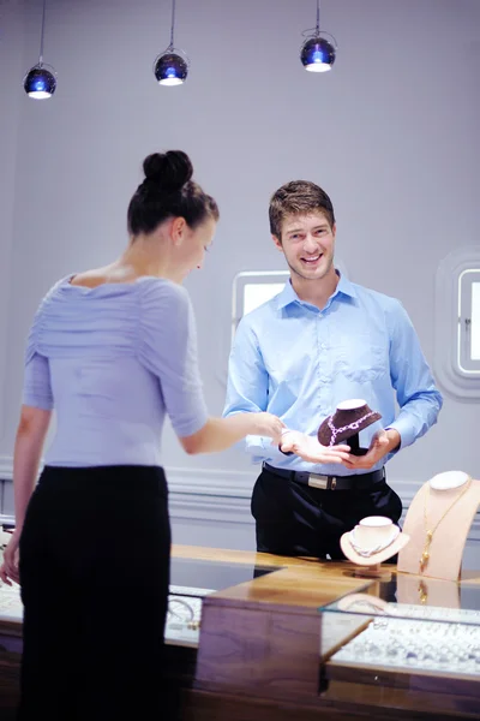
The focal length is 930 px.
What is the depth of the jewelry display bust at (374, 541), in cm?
260.4
